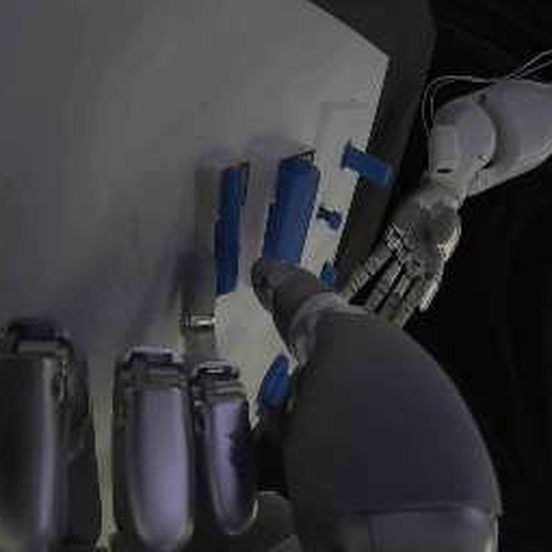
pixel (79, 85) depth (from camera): 6.5 cm.
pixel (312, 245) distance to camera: 27.9 cm.
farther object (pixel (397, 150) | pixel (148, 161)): Pixel (397, 150).
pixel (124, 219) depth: 9.6 cm.
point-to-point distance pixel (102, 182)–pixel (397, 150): 57.9 cm.
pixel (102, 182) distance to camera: 8.3 cm.
